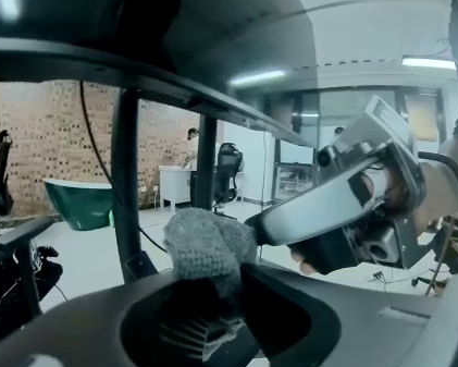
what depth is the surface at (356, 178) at Roughly 9.6 centimeters
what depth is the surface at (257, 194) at Roughly 386.0 centimeters
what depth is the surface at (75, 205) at Roughly 161.6 centimeters
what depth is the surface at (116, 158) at Roughly 25.6 centimeters
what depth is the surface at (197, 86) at Roughly 19.8 centimeters
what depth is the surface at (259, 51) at Roughly 29.3 centimeters
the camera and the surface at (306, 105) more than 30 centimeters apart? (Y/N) Y
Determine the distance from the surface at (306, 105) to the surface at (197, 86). Roughly 52.0 centimeters
